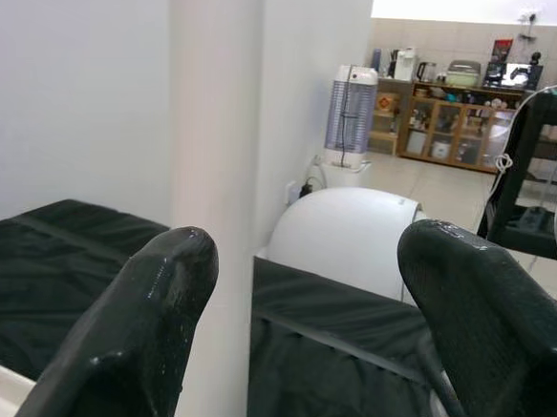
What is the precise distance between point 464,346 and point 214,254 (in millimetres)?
59

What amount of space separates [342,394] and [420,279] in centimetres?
22.8

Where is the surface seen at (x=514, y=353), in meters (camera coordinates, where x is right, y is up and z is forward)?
(0.036, -0.022, 0.060)

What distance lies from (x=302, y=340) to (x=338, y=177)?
1.101 metres

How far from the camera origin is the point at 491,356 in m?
0.065

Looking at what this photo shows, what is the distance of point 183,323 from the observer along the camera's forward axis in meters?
0.076

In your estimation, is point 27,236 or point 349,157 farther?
point 349,157

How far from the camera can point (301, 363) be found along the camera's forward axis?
311 millimetres

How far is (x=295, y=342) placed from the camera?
1.092 feet

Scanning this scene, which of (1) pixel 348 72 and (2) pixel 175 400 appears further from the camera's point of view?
(1) pixel 348 72

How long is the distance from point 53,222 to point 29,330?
23.6 cm

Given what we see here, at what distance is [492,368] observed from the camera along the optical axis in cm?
6.5

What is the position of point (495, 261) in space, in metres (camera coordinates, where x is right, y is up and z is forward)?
(0.040, -0.010, 0.072)

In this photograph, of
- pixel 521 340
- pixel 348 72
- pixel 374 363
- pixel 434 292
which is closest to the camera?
pixel 521 340

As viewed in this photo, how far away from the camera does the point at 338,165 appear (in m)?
1.401

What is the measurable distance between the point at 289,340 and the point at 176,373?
0.899 feet

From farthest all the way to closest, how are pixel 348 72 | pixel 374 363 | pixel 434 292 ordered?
pixel 348 72, pixel 374 363, pixel 434 292

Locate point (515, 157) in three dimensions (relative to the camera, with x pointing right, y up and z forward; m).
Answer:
(0.497, 0.106, 0.820)

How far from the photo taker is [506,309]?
0.062 m

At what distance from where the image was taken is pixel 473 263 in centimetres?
7.3

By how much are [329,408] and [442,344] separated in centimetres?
22.1

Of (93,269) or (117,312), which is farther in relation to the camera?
(93,269)

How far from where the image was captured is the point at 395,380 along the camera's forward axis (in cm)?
30.0
